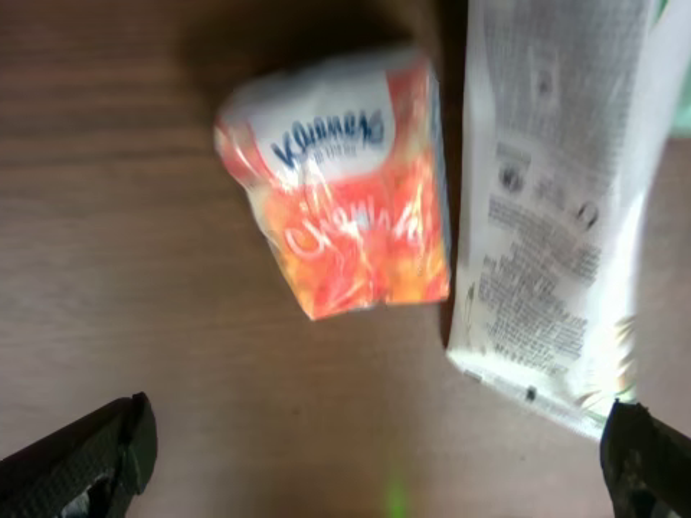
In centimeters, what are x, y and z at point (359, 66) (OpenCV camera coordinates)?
(0.3, -4.7, 11.3)

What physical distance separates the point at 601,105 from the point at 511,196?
3.7 cm

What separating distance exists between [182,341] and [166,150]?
8.5cm

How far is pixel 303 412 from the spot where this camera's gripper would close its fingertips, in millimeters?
139

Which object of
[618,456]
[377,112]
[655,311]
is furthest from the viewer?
[655,311]

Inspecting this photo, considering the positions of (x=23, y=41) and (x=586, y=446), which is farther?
(x=586, y=446)

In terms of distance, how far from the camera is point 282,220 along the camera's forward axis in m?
0.129

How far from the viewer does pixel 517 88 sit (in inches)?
4.01

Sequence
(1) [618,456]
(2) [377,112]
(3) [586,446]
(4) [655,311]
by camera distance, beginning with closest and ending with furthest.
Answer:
(1) [618,456] → (2) [377,112] → (4) [655,311] → (3) [586,446]

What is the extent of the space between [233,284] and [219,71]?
0.254ft

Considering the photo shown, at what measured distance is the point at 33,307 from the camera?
18.3cm

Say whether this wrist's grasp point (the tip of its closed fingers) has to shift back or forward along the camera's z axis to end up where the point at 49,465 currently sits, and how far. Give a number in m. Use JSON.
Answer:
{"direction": "back", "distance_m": 0.024}

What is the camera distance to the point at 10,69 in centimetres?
13.0

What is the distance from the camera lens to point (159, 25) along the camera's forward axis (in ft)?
0.404

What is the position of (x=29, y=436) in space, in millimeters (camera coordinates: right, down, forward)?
(-154, 87, 234)

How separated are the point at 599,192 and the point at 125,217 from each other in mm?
141

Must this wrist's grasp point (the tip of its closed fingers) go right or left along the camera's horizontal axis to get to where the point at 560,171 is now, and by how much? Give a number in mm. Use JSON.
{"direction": "right", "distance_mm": 43}

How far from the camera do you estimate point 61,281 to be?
0.175 m

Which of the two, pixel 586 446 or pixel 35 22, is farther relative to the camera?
pixel 586 446

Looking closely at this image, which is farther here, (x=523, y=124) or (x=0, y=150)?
(x=0, y=150)

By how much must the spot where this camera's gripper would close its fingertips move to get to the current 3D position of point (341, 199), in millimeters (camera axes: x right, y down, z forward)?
(-5, -50, 29)

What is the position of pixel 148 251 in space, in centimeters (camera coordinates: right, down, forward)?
(-6.9, -0.3, 16.7)

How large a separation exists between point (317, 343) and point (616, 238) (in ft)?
0.421

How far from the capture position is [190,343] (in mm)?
196

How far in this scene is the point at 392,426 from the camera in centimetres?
23.5

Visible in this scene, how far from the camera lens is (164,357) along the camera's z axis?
0.201 meters

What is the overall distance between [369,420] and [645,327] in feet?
0.438
